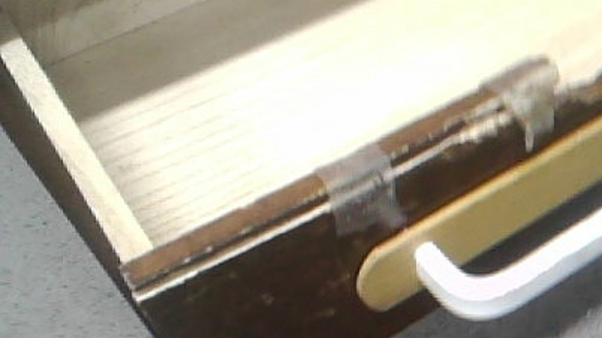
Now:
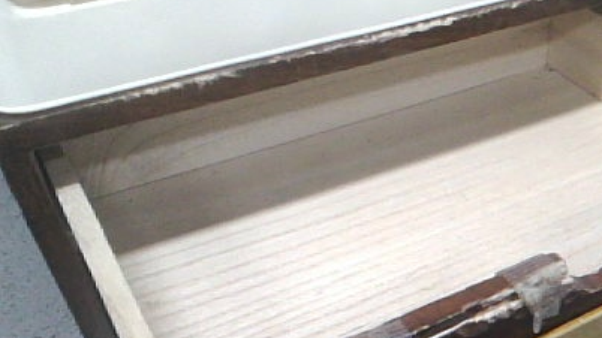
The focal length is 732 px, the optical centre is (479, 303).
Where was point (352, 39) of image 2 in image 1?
out of view
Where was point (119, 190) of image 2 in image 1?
[73, 52]
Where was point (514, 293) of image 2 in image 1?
[501, 106]
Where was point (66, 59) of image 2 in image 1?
out of view
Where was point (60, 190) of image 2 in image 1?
[2, 48]
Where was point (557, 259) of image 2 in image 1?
[547, 63]
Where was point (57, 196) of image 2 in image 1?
[1, 55]
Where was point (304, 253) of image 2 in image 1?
[279, 101]
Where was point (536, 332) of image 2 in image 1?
[530, 151]
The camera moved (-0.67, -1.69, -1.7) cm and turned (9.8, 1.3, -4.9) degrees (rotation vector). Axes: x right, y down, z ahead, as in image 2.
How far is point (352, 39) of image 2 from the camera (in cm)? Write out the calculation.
Match in image 1: out of view, so can't triangulate
Estimated depth ≈ 32.8 cm
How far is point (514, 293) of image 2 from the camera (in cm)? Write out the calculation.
Match in image 1: (501, 106)
Lens distortion: small
Corrected for the turn = (501, 106) rotated by (-9.8, -1.3, 4.9) degrees = (495, 237)
Parallax in y = 237 − 293 = -56 px
Pixels from centre = 237 − 303 = -66 px
Depth = (focal length × move down − pixels from centre × move ahead) / parallax = (732 × (-1.69) − (-66) × (-1.7)) / (-56) = (-1237.08 − 112.2) / (-56) = -1349.28 / (-56) = 24.1 cm
